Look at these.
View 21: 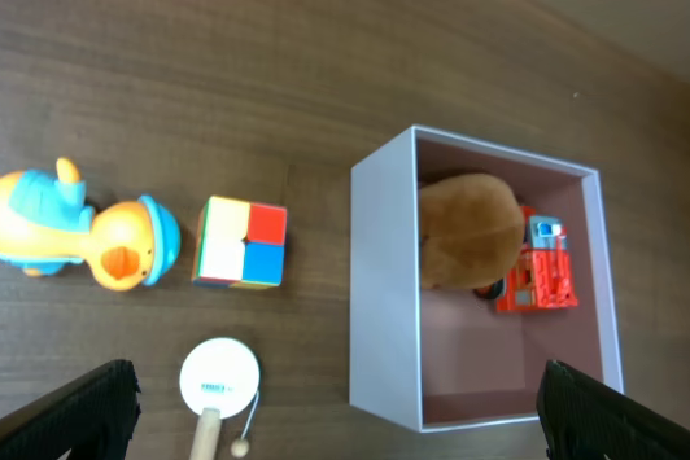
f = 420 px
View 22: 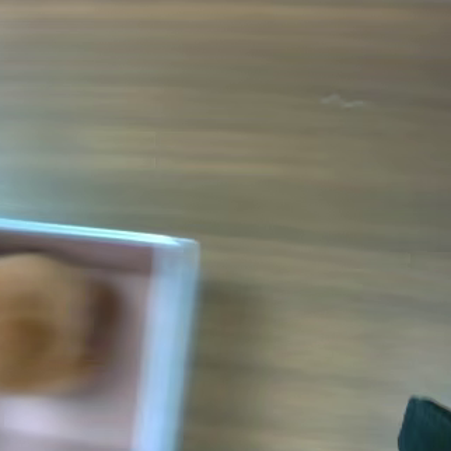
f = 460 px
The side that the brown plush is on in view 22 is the left.
